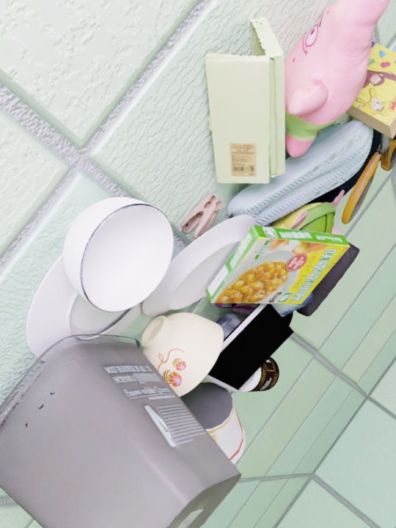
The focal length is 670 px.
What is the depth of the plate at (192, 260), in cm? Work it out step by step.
Opposite edges: (143, 313), (253, 217)
True span ≈ 19.1 cm
Span in the image = sqrt((253 - 143)^2 + (313 - 217)^2) = 146 px
Depth = focal length * true span / span in the image = 670 * 19.1 / 146 = 87.7 cm
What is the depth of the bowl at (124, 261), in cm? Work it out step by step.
Opposite edges: (117, 197), (117, 312)
True span ≈ 11.5 cm
Span in the image = 312 - 197 = 115 px
Depth = focal length * true span / span in the image = 670 * 11.5 / 115 = 67.0 cm
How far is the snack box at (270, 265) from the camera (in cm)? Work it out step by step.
Opposite edges: (207, 296), (350, 244)
True span ≈ 20.8 cm
Span in the image = sqrt((350 - 207)^2 + (296 - 244)^2) = 152 px
Depth = focal length * true span / span in the image = 670 * 20.8 / 152 = 91.7 cm
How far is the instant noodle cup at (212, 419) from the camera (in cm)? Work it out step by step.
Opposite edges: (188, 392), (241, 457)
True span ≈ 14.6 cm
Span in the image = sqrt((241 - 188)^2 + (457 - 392)^2) = 84 px
Depth = focal length * true span / span in the image = 670 * 14.6 / 84 = 116.5 cm
